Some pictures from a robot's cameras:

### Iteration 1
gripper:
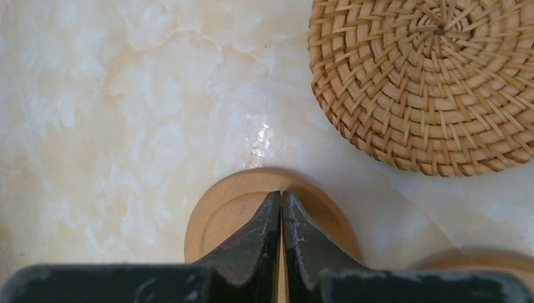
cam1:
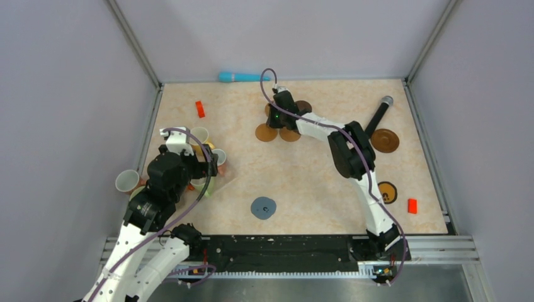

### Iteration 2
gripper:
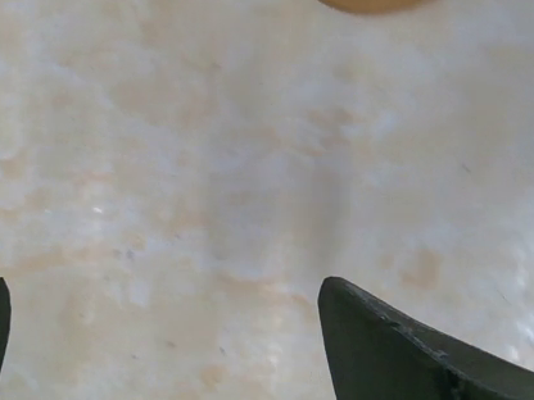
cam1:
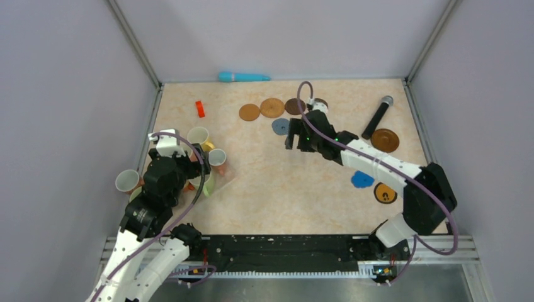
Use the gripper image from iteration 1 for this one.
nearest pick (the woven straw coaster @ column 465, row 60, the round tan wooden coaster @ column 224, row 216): the woven straw coaster
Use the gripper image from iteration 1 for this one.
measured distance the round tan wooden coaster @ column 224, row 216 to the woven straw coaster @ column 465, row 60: 125 millimeters
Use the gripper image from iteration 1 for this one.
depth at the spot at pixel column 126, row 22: 197 millimeters
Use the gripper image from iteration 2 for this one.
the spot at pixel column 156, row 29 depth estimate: 270 millimeters
